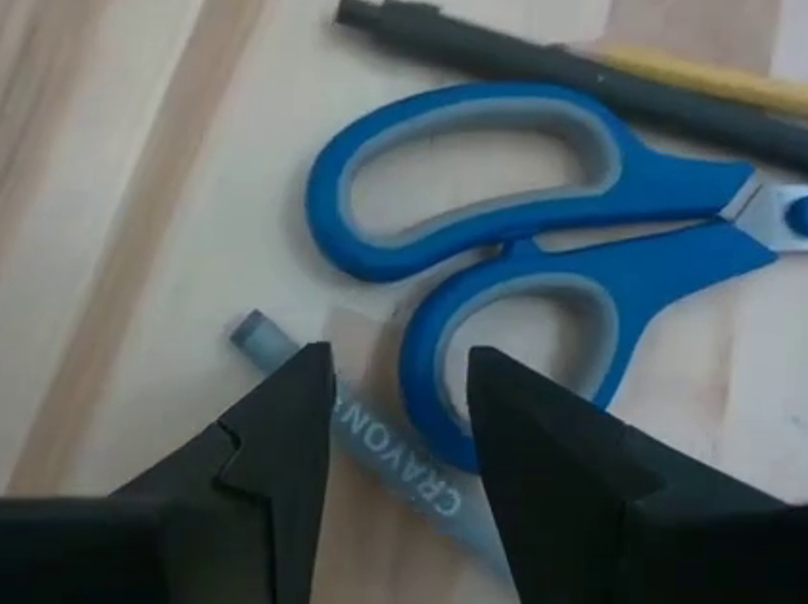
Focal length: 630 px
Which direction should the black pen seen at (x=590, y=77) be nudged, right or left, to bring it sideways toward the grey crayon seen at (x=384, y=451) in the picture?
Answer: Left
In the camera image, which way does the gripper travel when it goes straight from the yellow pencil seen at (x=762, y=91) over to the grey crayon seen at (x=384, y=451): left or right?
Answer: Left
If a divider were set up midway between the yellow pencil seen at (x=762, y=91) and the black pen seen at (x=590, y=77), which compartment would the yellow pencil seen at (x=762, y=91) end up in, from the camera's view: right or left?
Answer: Right
